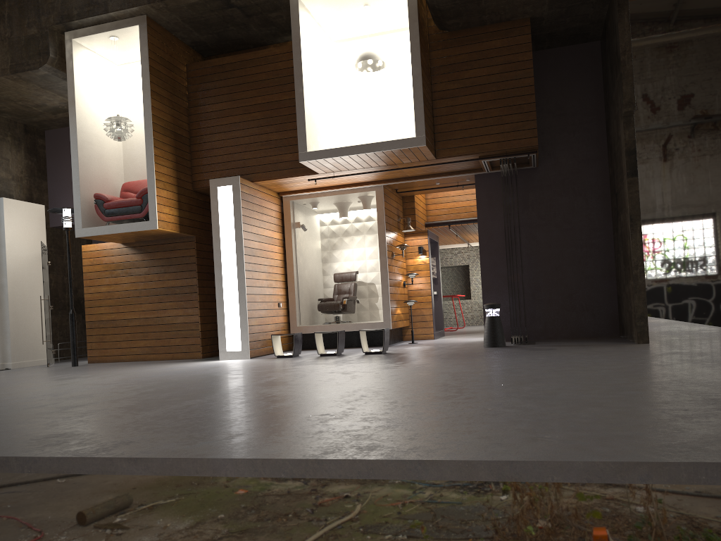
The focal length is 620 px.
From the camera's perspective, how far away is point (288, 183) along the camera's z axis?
11235 millimetres

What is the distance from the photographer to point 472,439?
10.4ft

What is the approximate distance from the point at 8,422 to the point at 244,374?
10.3 ft

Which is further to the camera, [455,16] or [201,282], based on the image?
[201,282]

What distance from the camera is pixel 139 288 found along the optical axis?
11.6m

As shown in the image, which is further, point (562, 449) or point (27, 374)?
point (27, 374)

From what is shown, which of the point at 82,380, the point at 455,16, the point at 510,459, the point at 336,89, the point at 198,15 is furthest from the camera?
the point at 336,89

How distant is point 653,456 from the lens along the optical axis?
8.62ft

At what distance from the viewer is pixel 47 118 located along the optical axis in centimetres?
1298

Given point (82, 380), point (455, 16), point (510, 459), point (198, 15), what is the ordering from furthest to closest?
point (198, 15)
point (455, 16)
point (82, 380)
point (510, 459)

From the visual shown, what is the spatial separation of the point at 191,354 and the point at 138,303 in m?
1.45

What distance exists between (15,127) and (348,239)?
7.30 m

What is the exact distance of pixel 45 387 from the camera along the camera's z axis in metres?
7.52

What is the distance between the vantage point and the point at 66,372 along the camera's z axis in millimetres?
9891

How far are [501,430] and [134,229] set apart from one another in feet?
27.7

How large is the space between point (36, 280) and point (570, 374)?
35.0 ft

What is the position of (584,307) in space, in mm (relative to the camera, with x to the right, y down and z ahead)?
(3873, 100, 10769)

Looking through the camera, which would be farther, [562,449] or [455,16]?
[455,16]

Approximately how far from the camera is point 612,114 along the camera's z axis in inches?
382

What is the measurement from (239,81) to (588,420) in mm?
9455

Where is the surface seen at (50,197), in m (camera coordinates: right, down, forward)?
(-6.82, -2.29, 13.72)

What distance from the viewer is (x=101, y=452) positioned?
134 inches

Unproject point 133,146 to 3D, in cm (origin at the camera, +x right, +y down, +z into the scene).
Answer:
(-425, -291, 1166)
